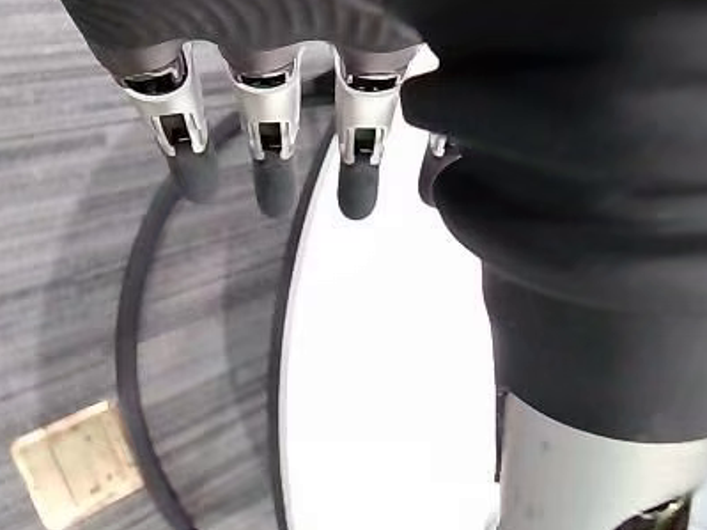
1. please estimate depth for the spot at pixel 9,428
About 52.7 cm
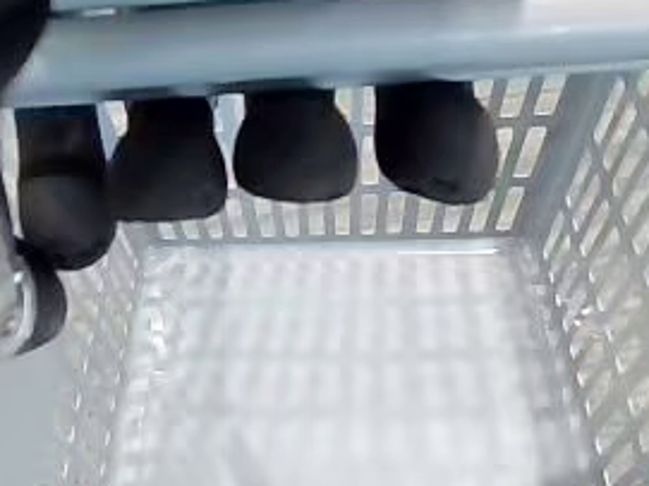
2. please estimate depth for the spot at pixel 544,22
About 7.9 cm
